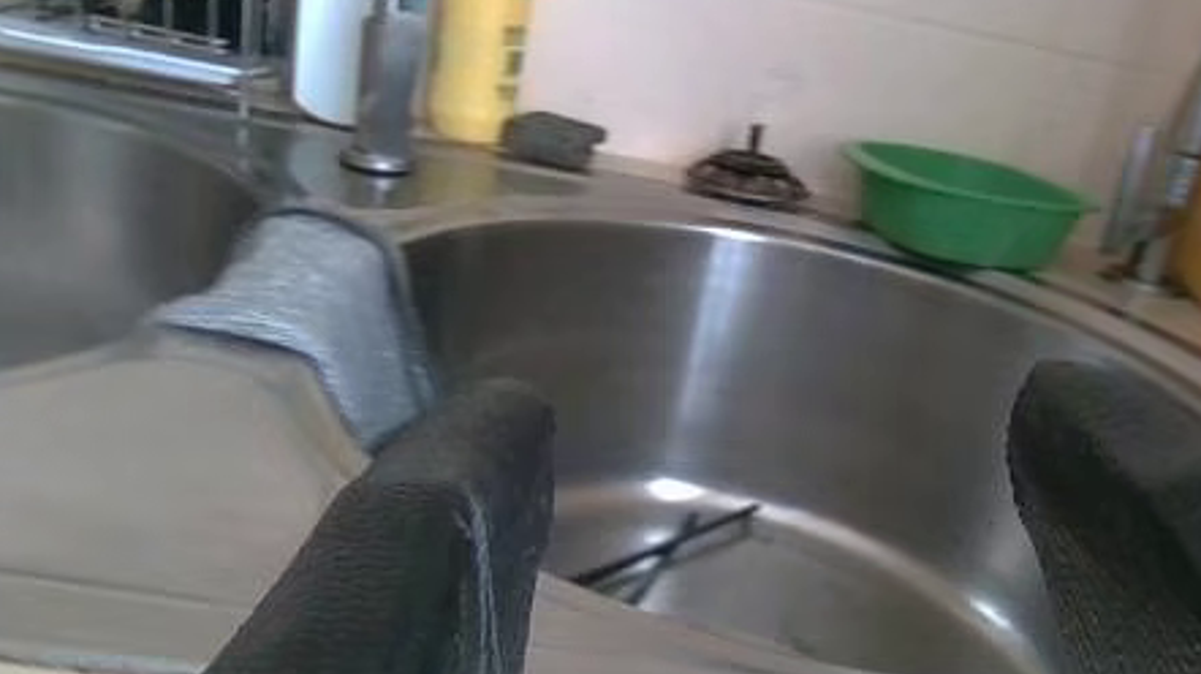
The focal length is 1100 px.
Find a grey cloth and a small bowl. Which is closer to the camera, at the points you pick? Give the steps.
Grey cloth: pixel (316, 284), depth ≈ 39.7 cm
Small bowl: pixel (949, 207), depth ≈ 57.8 cm
Comparison: 39.7 < 57.8
Closer: grey cloth
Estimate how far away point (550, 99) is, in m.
0.663
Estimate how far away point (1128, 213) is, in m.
0.628
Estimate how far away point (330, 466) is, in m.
0.285
